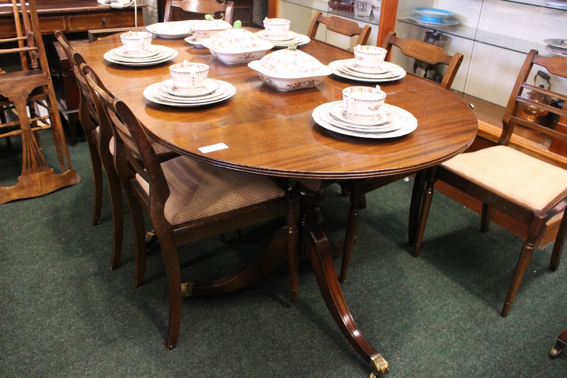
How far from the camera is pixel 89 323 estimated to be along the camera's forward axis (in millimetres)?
1672

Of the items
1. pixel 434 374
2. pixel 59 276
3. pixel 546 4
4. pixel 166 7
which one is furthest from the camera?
pixel 166 7

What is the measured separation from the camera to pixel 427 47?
1.98m

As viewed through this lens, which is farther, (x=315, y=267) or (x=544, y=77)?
(x=544, y=77)

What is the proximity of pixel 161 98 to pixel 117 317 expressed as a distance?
2.58ft

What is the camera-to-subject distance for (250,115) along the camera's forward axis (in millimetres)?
1451

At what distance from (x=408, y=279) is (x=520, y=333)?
43cm

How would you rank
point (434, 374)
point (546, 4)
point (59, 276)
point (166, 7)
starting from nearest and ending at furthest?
point (434, 374) < point (59, 276) < point (546, 4) < point (166, 7)

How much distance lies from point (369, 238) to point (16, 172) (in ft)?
6.22

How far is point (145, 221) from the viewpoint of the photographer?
89.1 inches

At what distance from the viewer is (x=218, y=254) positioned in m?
2.04

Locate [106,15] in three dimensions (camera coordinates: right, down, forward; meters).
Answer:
(-1.09, -1.08, 3.00)

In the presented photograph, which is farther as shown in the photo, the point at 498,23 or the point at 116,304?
the point at 498,23

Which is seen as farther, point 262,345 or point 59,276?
point 59,276

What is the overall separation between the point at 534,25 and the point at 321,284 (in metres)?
1.70

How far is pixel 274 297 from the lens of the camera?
5.92ft

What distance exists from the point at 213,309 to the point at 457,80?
187 centimetres

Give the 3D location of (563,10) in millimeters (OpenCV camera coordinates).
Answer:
(1252, -798, 2172)

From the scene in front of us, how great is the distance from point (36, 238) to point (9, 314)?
468 millimetres

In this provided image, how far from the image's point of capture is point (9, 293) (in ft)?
5.89

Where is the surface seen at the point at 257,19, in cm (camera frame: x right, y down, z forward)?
(-20, -133, 381)

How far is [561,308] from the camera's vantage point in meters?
1.80

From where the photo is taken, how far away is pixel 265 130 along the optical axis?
1359 millimetres
